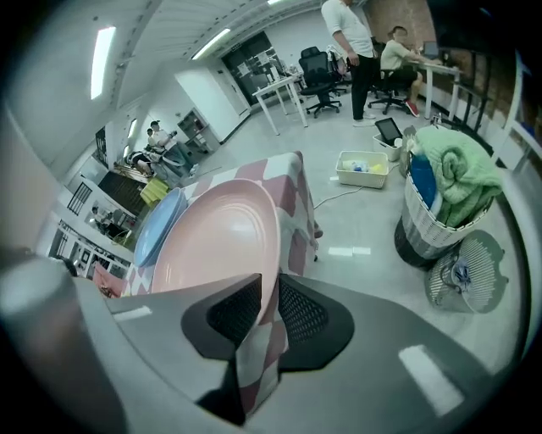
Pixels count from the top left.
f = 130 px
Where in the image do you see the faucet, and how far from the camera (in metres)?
This image doesn't seem to have a faucet in it.
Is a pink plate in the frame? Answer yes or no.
yes
